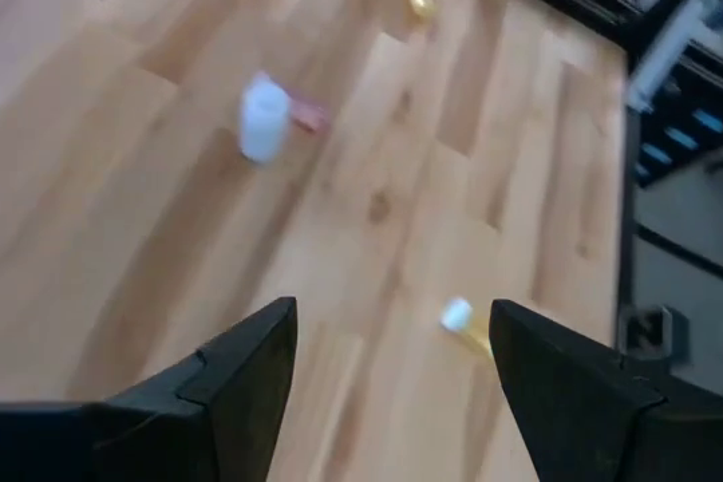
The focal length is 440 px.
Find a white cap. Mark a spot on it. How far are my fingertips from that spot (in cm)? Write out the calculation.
Where the fingertips would meet: at (403, 320), depth ≈ 11.0 cm
White cap: at (457, 315), depth ≈ 35.4 cm
Ahead = object depth - fingertip depth = 35.4 - 11.0 = 24.4 cm
Right of the fingertips ≈ 6.7 cm
Down from the fingertips ≈ 3.9 cm
Straight-line distance = sqrt(ahead^2 + right^2 + down^2) = sqrt(24.4^2 + 6.7^2 + 3.9^2) = 25.6 cm
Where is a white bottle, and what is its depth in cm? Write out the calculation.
Position in the image: (267, 101)
Opposite edges: (240, 117), (289, 120)
Span in pixels = sqrt((289 - 240)^2 + (120 - 117)^2) = 49 px
Actual span ≈ 3.6 cm
Distance = focal length * actual span / span in pixels = 440 * 3.6 / 49 = 32.3 cm
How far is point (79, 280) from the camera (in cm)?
28.2
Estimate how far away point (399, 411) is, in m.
0.32
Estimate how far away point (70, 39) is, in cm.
34.0
